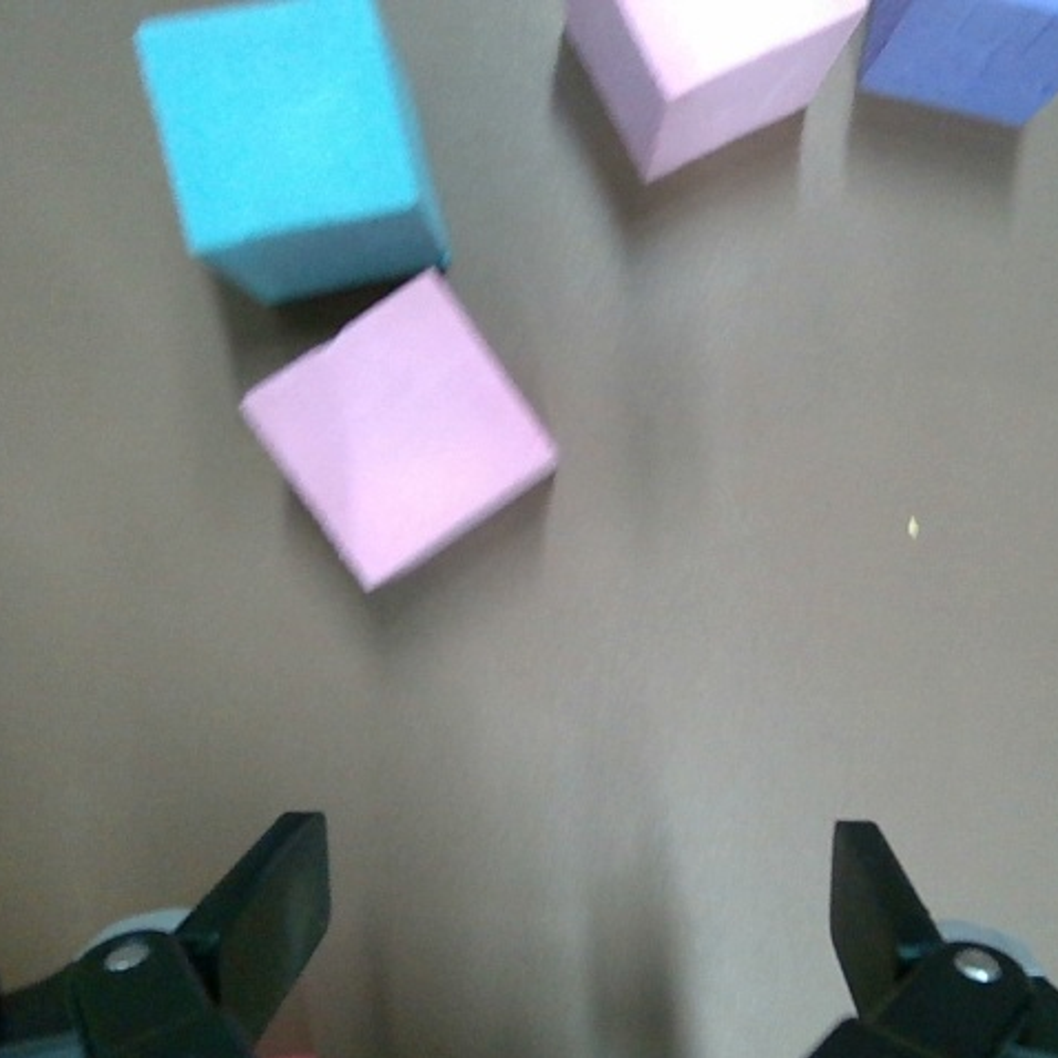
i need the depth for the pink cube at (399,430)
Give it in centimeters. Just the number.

22.5

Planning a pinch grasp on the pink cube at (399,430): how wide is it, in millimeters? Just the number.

63

